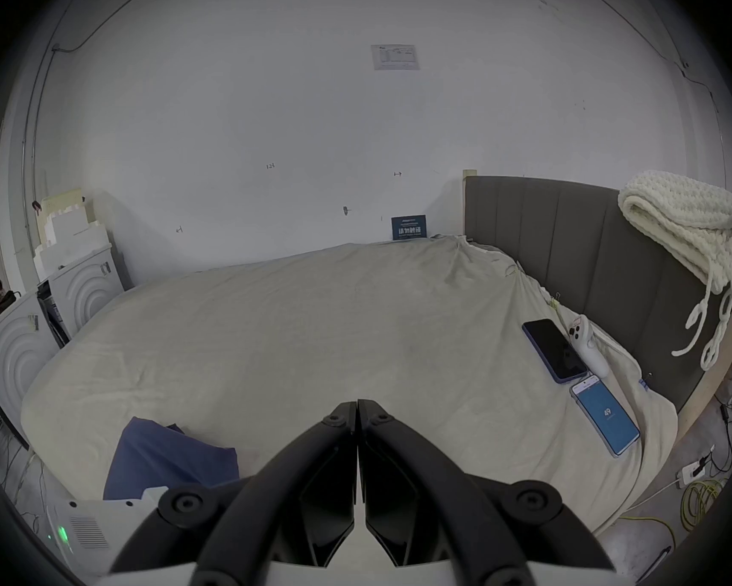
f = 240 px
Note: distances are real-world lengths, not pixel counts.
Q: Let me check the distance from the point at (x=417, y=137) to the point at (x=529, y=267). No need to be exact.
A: Approx. 82 cm
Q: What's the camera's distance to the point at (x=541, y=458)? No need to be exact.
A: Approx. 21 cm
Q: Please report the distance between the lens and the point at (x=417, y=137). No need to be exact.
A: Approx. 101 cm
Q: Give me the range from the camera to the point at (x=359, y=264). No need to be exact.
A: Approx. 89 cm
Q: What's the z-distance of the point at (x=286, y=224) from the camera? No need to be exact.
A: Approx. 116 cm
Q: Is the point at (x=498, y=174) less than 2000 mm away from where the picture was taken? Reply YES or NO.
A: YES
